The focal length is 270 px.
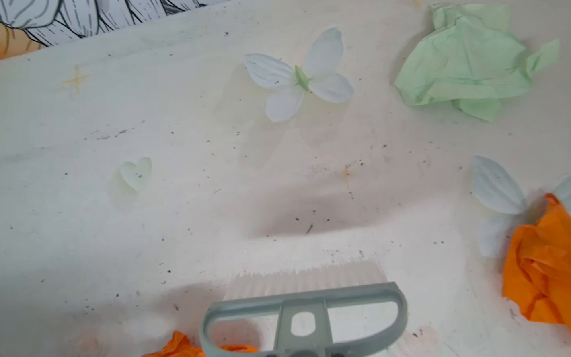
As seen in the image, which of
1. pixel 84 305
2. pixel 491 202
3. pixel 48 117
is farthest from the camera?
pixel 48 117

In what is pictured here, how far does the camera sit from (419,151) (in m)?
0.244

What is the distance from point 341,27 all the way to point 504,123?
18.1 cm

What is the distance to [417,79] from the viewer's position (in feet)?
0.824

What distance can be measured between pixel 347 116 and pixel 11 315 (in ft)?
1.186

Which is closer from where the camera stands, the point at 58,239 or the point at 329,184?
the point at 329,184

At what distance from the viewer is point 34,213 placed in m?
0.289

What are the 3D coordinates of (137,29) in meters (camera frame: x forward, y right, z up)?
(0.343, -0.165, 0.154)

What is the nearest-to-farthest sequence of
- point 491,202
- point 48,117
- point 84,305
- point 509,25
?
point 491,202 → point 84,305 → point 509,25 → point 48,117

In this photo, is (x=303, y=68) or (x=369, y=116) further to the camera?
(x=303, y=68)

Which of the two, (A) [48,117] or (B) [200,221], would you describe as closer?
(B) [200,221]

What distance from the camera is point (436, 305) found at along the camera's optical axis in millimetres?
200

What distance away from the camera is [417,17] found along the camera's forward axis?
0.289 meters

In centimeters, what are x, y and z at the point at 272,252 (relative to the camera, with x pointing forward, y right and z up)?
(23.6, -1.1, -6.3)

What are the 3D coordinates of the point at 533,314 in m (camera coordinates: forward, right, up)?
(0.172, 0.179, -0.091)

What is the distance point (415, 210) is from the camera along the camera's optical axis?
0.746 feet

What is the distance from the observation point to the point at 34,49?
37.8cm

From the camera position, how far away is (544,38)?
0.852 ft

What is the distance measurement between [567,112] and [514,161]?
66 millimetres

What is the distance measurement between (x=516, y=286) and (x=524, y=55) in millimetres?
192

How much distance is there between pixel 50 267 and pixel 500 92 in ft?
1.430

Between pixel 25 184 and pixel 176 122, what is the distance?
16.7 cm

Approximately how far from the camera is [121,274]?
0.253 m
